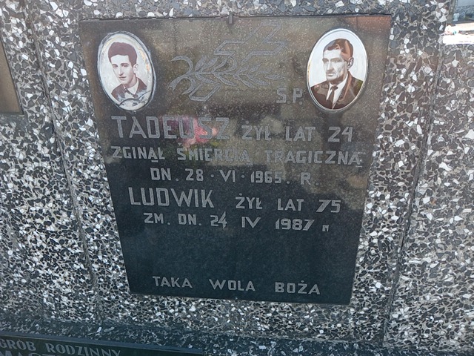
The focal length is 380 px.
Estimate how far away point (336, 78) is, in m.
0.57
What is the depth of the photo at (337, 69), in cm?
56.9
